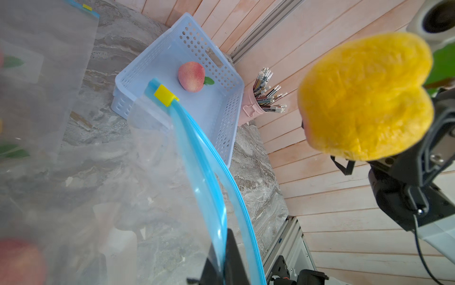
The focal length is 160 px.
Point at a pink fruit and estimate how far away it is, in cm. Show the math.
Pixel: (192, 71)
Endpoints: (178, 76), (204, 77)
Size in pixels = sqrt((204 - 178)^2 + (77 - 76)^2) = 26 px
Actual size ≈ 7.0 cm
Distance = focal length * actual size / size in pixels = 160 * 7.0 / 26 = 43.1 cm
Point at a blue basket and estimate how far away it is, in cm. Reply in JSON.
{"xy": [184, 45], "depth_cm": 46.1}
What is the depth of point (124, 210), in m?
0.26
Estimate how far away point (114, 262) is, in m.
0.23
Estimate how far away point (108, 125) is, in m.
0.28
